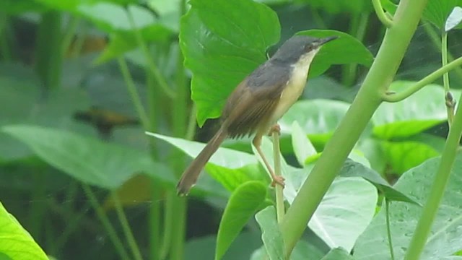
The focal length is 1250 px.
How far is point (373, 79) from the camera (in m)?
0.486
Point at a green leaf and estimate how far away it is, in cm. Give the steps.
Pixel: (222, 163)
Endpoints: (147, 133), (267, 179)
Size in the image = sqrt((267 - 147)**2 + (179 - 133)**2) = 129 px
Real size ~ 7.0 cm
Distance from the camera = focal length * real size / size in the image = 1250 * 7.0 / 129 = 67.8 cm
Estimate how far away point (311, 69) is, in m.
0.576
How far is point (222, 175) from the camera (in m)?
0.680
